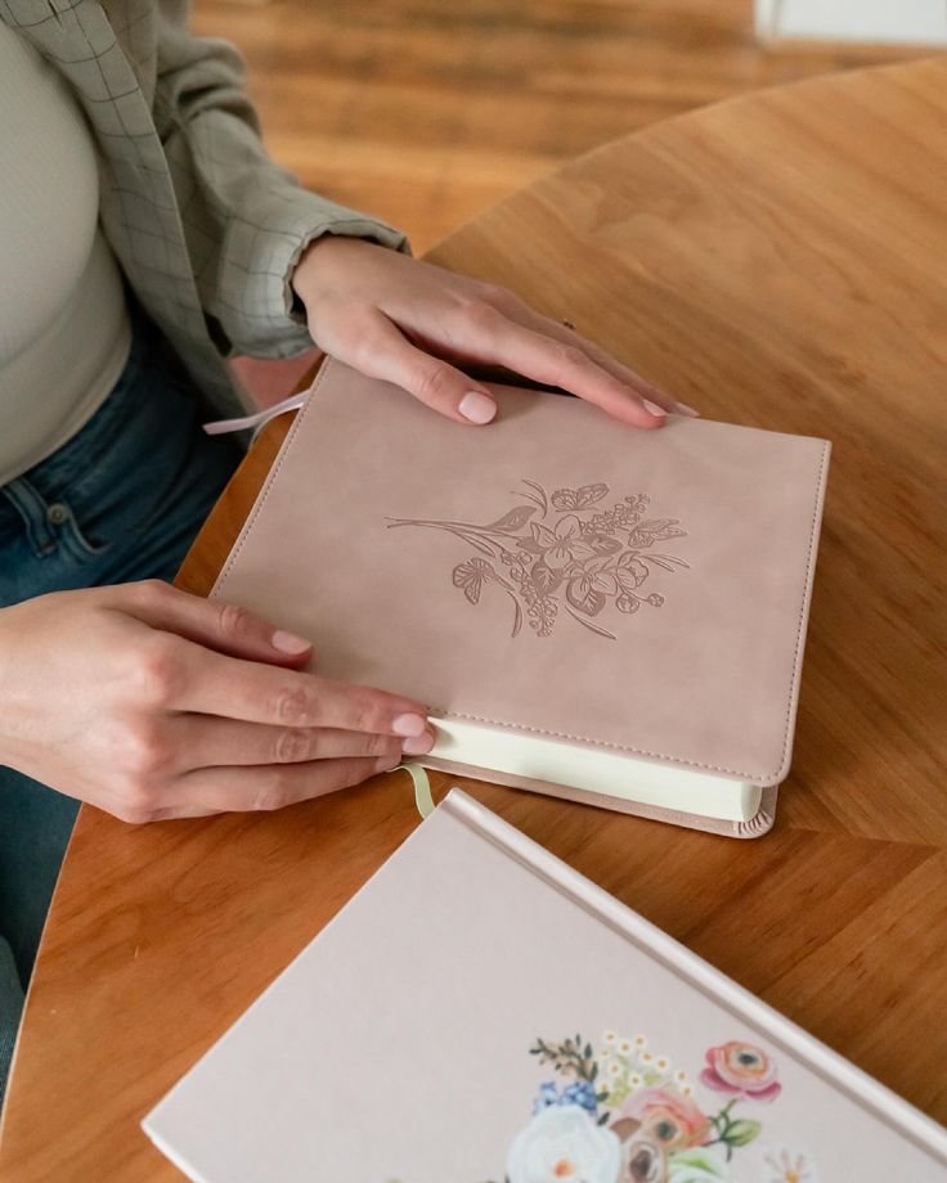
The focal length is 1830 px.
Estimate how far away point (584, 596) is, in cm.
62.9
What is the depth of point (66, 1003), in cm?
58.5
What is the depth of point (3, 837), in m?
0.772
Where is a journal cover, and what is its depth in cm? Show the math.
Location: (547, 571)
Endpoints: (259, 504), (804, 633)
Size in the image = √((804 - 259)² + (633 - 504)²) = 560 px
Actual size ≈ 19.5 cm
Distance from the camera = focal length × actual size / size in the image = 1830 × 19.5 / 560 = 63.7 cm
